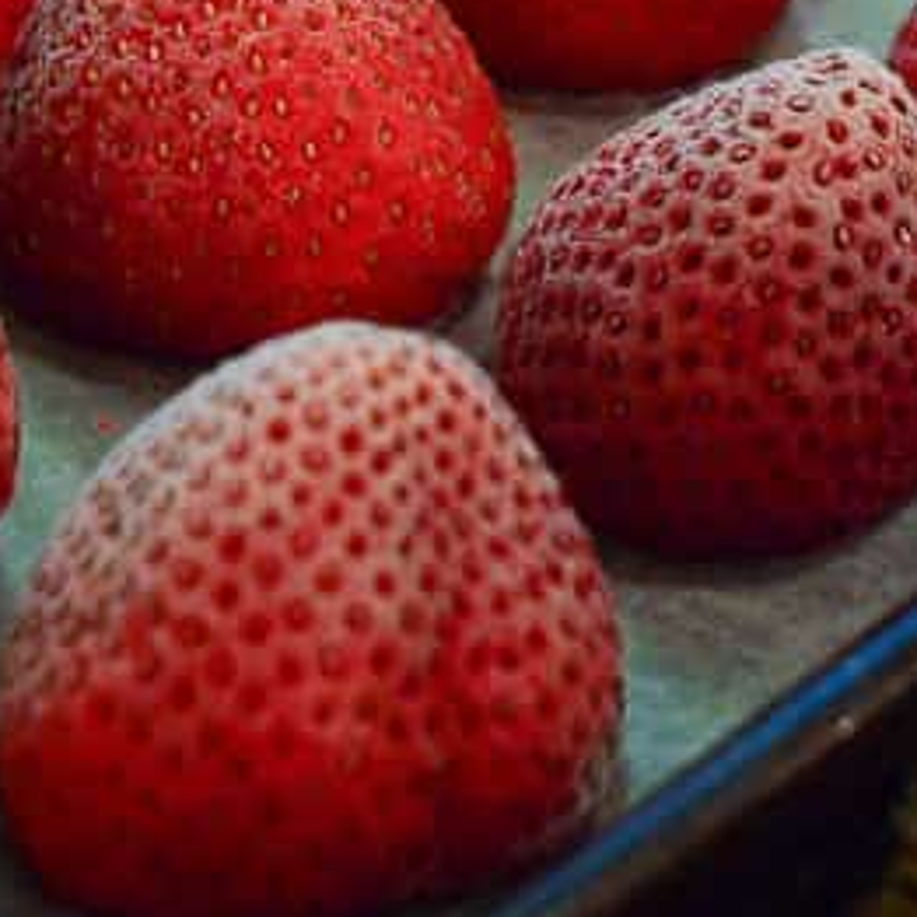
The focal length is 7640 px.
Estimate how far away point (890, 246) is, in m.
0.506
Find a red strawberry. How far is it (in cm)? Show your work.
Location: (306, 652)
Opposite edges: (33, 862), (544, 470)
Span in pixels = √((544 − 33)² + (862 − 470)²) = 644 px
Physical span ≈ 4.0 cm
Depth = focal length × physical span / span in pixels = 7640 × 4.0 / 644 = 47.5 cm
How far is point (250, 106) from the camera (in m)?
0.522
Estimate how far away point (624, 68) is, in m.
0.558
